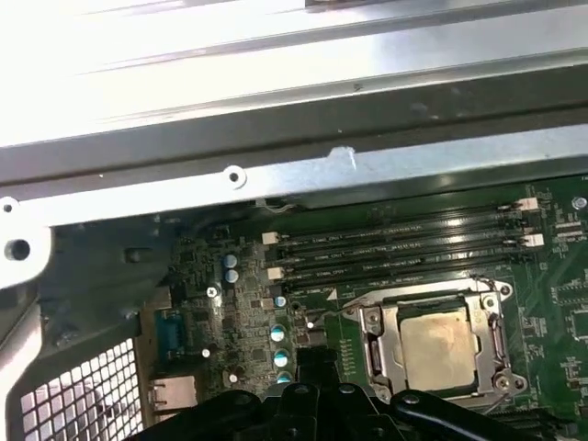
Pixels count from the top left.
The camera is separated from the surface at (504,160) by 75 millimetres.
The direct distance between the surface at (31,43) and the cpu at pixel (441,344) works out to 342 millimetres.
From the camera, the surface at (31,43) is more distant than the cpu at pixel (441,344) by 49 millimetres.
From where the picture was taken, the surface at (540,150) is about 74 millimetres away.
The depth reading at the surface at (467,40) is 249 millimetres.
